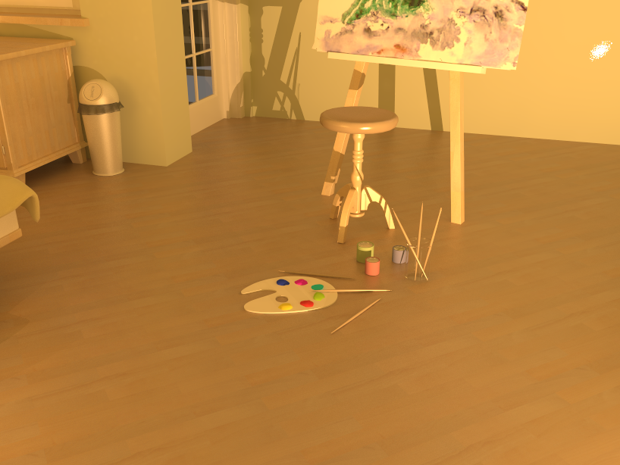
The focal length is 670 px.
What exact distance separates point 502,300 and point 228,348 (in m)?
1.06

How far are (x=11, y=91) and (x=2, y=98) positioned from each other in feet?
0.33

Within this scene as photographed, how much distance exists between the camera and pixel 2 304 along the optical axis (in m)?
2.52

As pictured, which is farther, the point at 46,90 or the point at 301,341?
the point at 46,90

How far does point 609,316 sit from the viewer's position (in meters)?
2.44

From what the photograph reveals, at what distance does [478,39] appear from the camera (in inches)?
119

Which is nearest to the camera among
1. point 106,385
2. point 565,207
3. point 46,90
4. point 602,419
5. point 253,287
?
point 602,419

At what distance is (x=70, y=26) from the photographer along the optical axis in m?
3.96

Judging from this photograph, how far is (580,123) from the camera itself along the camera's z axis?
182 inches

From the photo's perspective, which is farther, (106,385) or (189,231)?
(189,231)

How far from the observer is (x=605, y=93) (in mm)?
4505

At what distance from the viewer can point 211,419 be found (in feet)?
6.22

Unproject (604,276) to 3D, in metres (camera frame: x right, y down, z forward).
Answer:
(1.21, 0.18, 2.73)

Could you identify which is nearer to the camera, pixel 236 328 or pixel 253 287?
pixel 236 328

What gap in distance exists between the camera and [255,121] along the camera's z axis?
518 centimetres

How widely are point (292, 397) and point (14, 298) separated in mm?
1234

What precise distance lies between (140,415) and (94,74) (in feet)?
8.81

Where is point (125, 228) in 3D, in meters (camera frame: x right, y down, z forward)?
(-0.88, -0.02, 3.21)

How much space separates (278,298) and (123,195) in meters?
1.45

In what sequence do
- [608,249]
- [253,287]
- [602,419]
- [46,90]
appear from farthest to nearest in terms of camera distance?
[46,90] > [608,249] > [253,287] > [602,419]

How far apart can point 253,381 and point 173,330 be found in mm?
426

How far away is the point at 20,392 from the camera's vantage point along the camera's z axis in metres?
2.02

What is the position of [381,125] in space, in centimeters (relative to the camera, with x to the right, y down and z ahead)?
(30, -45, 286)
